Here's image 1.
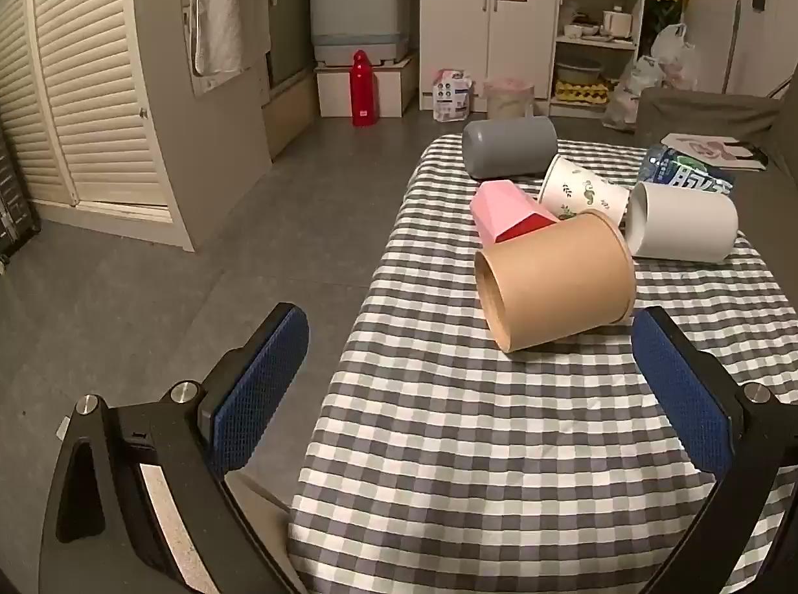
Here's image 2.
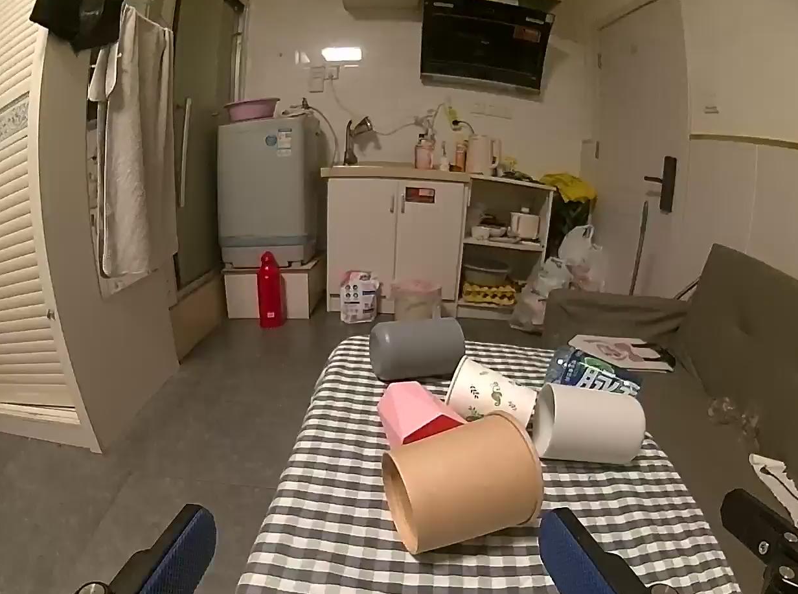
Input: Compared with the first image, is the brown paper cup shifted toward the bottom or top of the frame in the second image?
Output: Bottom
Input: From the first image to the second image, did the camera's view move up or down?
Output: Up
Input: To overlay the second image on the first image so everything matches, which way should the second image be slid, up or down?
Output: Up
